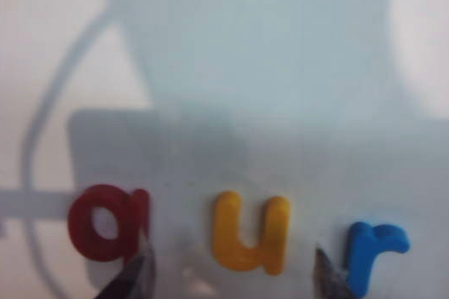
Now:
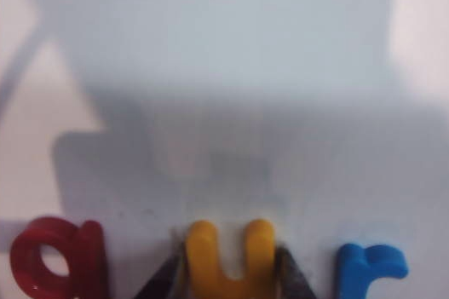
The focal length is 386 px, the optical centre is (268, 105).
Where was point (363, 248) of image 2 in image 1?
[371, 226]
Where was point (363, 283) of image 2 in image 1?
[371, 254]
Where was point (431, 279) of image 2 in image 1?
[428, 257]
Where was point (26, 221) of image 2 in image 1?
[84, 187]
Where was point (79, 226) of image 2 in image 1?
[130, 193]
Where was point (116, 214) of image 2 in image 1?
[162, 184]
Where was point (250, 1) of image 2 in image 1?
[291, 11]
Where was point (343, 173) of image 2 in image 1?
[358, 159]
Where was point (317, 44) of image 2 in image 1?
[343, 49]
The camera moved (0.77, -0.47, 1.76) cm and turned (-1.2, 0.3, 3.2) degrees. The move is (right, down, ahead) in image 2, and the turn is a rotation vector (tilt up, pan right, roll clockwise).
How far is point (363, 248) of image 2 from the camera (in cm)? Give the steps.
Same point in image 1: (371, 226)
Lens distortion: small
Without the rotation = (371, 226) rotated by (1.2, -0.3, -3.2) degrees = (375, 211)
Shift in y = 211 - 248 = -37 px
Pixels from centre = 211 - 105 = 106 px
Depth = (focal length × move down - pixels from centre × move ahead) / shift = (386 × (-0.47) - 106 × 1.76) / (-37) = (-181.42 - 186.56) / (-37) = -367.98 / (-37) = 9.9 cm
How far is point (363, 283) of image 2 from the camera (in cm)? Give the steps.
Same point in image 1: (371, 254)
Lens distortion: small
Without the rotation = (371, 254) rotated by (1.2, -0.3, -3.2) degrees = (376, 239)
Shift in y = 239 - 283 = -44 px
Pixels from centre = 239 - 105 = 134 px
Depth = (focal length × move down - pixels from centre × move ahead) / shift = (386 × (-0.47) - 134 × 1.76) / (-44) = (-181.42 - 235.84) / (-44) = -417.26 / (-44) = 9.5 cm
